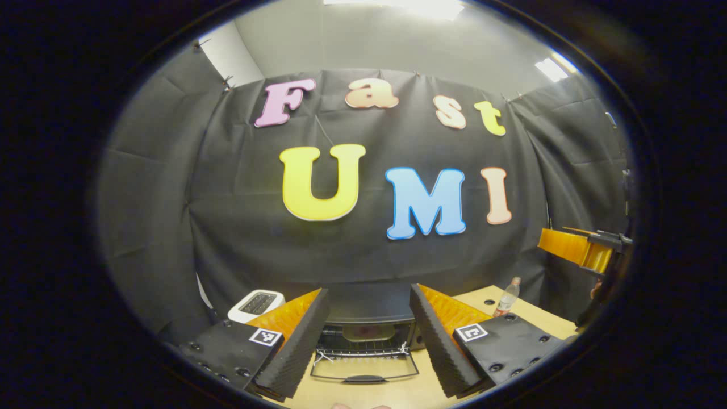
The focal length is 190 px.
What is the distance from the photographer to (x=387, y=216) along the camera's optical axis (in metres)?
0.702

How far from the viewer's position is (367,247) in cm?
69.2

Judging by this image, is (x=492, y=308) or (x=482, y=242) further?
(x=482, y=242)

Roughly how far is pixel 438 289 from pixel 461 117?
38.92 inches

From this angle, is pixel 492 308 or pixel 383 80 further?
pixel 383 80

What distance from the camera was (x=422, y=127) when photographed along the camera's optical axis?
724 millimetres

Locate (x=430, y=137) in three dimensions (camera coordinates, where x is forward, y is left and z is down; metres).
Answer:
(0.727, -0.302, -0.358)

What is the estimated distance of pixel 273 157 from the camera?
0.679 m

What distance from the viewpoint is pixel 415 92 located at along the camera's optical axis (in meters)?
0.727

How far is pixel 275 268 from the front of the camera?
65.1cm

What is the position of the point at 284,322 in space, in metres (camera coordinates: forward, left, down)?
(0.084, 0.050, 0.083)

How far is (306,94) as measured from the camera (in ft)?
2.315

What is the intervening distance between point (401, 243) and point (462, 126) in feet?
2.421

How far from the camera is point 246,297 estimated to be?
0.448m

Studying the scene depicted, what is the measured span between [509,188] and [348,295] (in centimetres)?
97.6

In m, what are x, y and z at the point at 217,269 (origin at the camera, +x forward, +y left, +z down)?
(0.599, 0.691, 0.333)

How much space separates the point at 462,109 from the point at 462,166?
1.335 ft

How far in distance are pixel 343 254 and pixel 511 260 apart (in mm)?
921

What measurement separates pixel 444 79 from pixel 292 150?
3.257ft

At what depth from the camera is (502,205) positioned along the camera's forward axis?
0.737 meters

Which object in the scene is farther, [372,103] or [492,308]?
[372,103]
